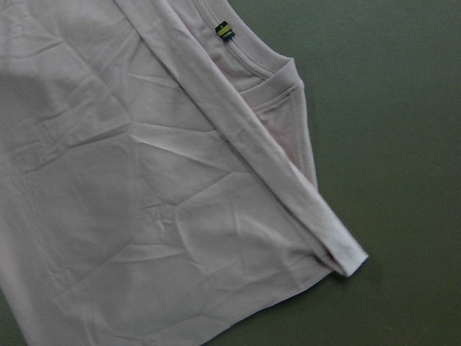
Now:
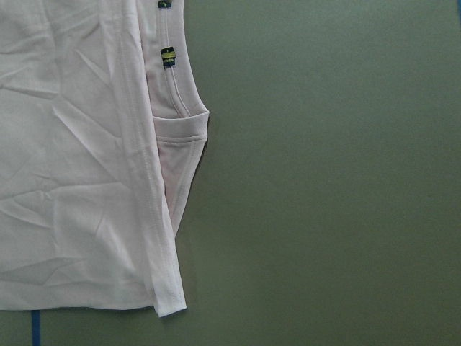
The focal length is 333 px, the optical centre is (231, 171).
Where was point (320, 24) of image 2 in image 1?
out of view
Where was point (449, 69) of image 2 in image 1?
out of view
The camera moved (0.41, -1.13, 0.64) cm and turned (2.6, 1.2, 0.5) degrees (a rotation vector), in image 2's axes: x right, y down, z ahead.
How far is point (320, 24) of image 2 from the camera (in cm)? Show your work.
Match in image 1: out of view, so can't triangulate
Depth by eye ≈ 26.8 cm
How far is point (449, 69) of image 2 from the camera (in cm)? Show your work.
Match in image 1: out of view, so can't triangulate
Depth by eye ≈ 24.3 cm
